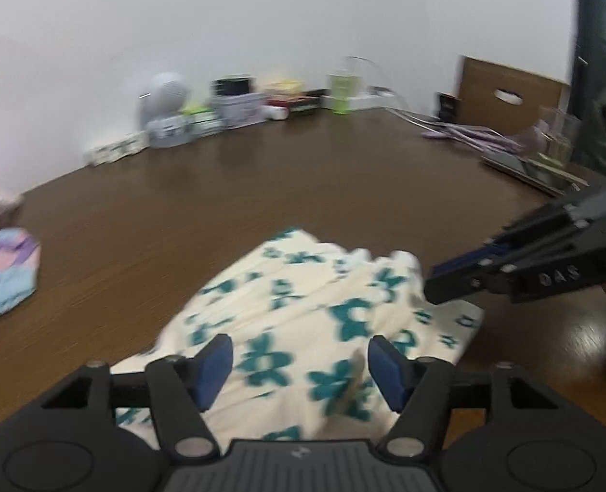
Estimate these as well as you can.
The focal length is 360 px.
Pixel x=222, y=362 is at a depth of 12.0 cm.
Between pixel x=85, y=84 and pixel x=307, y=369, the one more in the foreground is pixel x=307, y=369.
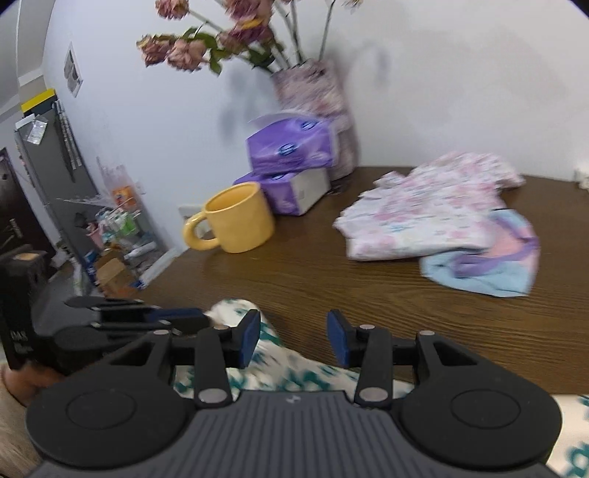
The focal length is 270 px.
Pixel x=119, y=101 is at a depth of 100.7 cm.
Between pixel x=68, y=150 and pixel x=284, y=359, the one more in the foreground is pixel x=284, y=359.
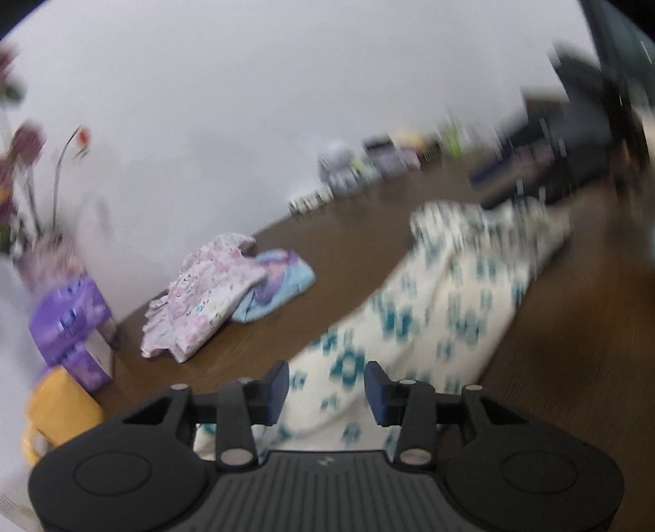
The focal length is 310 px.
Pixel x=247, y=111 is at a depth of 58.6 cm.
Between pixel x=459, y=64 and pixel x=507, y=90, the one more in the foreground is pixel x=459, y=64.
